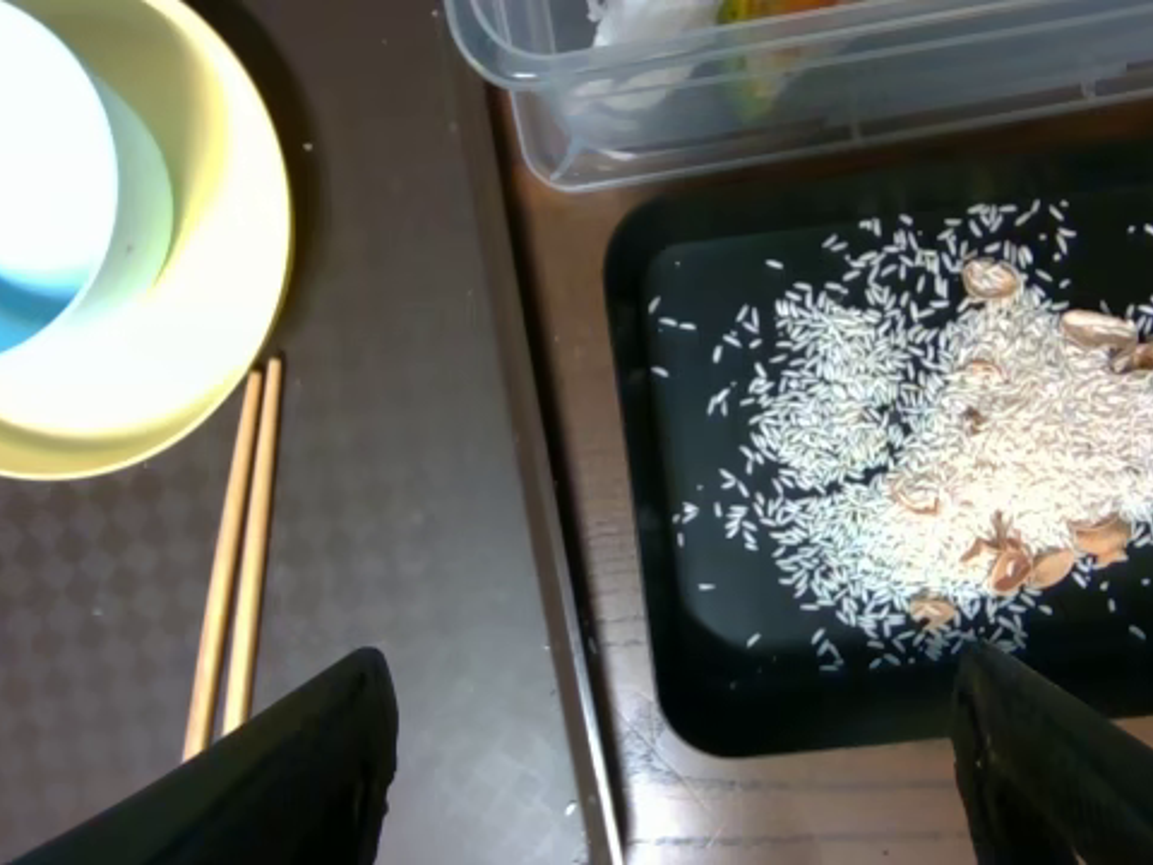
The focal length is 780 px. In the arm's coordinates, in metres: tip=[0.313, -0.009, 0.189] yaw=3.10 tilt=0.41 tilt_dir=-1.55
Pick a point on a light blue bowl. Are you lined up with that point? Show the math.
Light blue bowl: pixel (6, 140)
Going straight down, the gripper lands at: (675, 511)
Offset right in the image ~ -0.252 m
Offset up in the image ~ 0.139 m
Image right, in the arm's axes = (cos(yaw), sin(yaw)) = (cos(3.10), sin(3.10)) = (-0.999, 0.042)
Image up, in the arm's axes = (-sin(yaw), cos(yaw)) = (-0.042, -0.999)
Move = offset right * image right + offset up * image up = -0.252 * (-0.999, 0.042) + 0.139 * (-0.042, -0.999) = (0.246, -0.149) m
Target = tip + move = (0.313, -0.009) + (0.246, -0.149) = (0.559, -0.158) m
Distance to move = sqrt(0.246**2 + (-0.149)**2) = 0.288 m
Lined up (within 0.02 m)? 0.288 >= 0.02, so no
